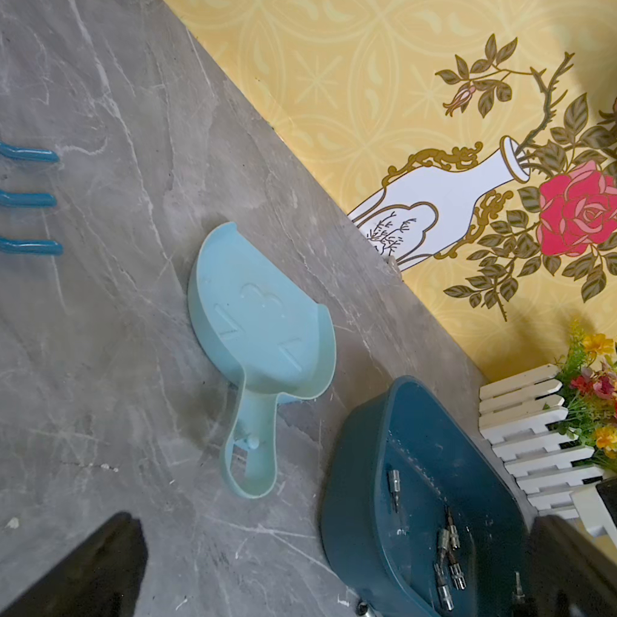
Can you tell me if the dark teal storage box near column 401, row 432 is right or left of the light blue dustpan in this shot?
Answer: Right.
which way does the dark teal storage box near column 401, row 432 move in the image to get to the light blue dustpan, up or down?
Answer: Up.
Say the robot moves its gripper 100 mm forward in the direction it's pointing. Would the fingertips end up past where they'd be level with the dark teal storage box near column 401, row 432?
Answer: No.
